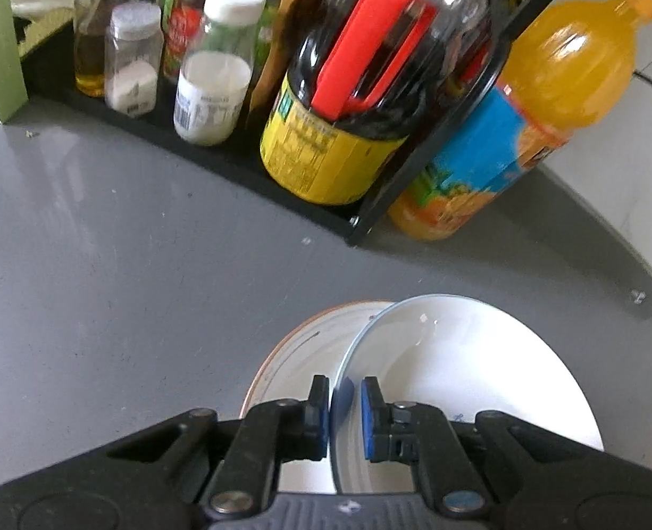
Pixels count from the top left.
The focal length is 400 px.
Need the closer of the grey countertop at pixel (85, 234) and the point at (404, 344) to the camera.
=> I'd say the point at (404, 344).
Depth check: is the point at (202, 226) in front of the black rack at pixel (405, 171) from the camera's point of view?
=> no
Please estimate how far the black rack at pixel (405, 171) lies from the grey countertop at pixel (85, 234). (Unit: inches)
=> Best guess: 8.8 in.
So how far is the point at (579, 38) from the point at (591, 285) (inches)?
=> It comes to 14.9 in.
